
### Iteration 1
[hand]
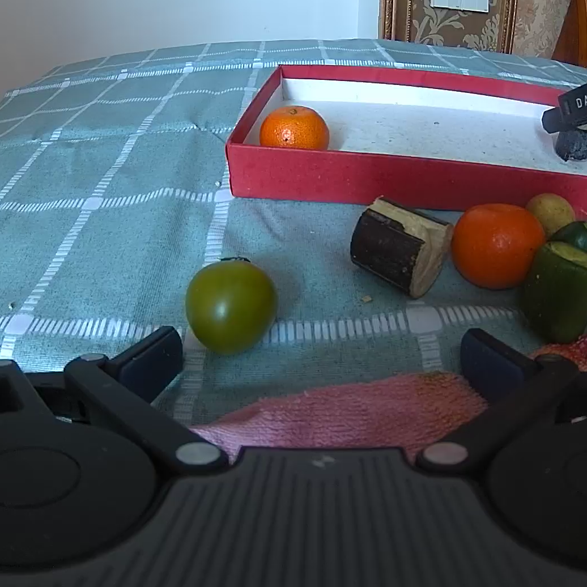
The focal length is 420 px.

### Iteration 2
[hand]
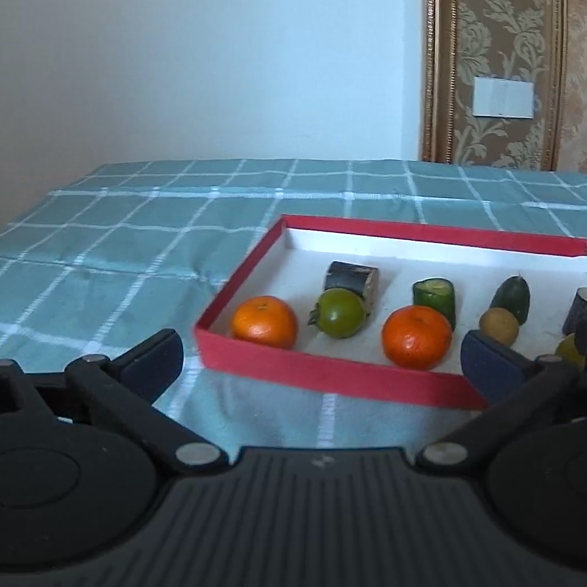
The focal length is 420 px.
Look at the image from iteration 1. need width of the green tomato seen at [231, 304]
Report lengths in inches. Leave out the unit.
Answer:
1.3
